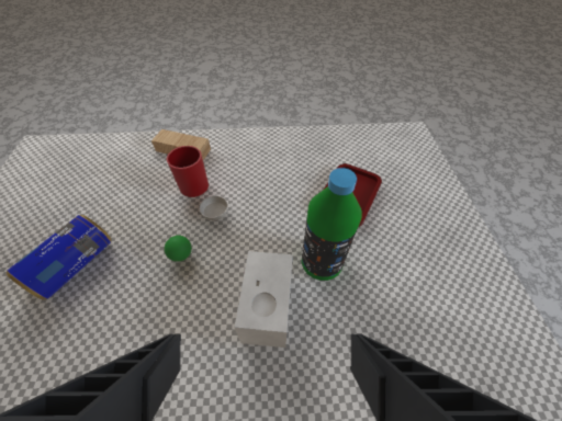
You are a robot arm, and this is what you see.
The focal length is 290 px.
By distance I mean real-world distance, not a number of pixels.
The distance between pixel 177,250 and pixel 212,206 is 0.123 m.
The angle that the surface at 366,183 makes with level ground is 1 degree.
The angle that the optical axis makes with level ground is 52 degrees.
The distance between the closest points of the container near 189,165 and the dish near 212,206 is 0.028 m.
